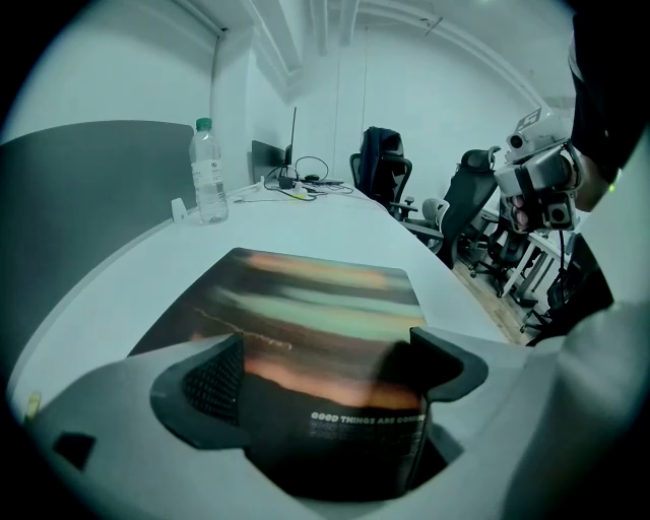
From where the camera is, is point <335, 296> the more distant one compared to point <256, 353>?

Yes

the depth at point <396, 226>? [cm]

34.4 cm

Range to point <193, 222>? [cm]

29.6 cm

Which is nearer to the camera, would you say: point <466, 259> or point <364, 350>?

Point <364, 350>

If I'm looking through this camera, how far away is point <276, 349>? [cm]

9.8 cm

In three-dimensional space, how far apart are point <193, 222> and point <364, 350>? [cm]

42.7 cm

